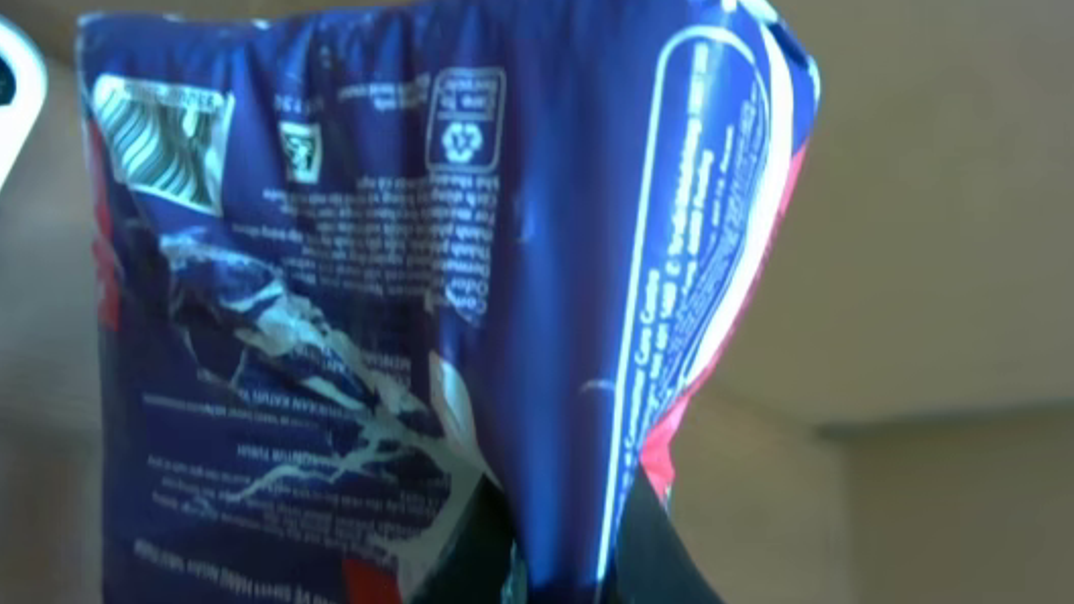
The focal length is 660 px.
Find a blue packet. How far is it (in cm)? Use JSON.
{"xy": [444, 192], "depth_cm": 8.1}
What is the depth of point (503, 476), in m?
0.075
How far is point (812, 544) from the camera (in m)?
0.636
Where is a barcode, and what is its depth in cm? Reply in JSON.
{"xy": [159, 121], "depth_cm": 9.9}
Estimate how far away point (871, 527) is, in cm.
69.9
